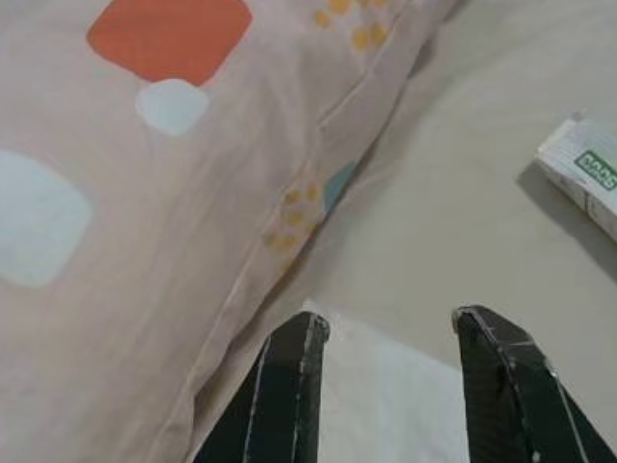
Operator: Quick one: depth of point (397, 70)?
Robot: roughly 32.4 centimeters
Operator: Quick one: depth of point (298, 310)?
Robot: roughly 29.9 centimeters
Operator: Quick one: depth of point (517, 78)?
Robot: roughly 39.6 centimeters
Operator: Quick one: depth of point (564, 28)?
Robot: roughly 43.4 centimeters
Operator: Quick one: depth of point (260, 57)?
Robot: roughly 26.0 centimeters
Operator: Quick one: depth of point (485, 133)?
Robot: roughly 36.4 centimeters
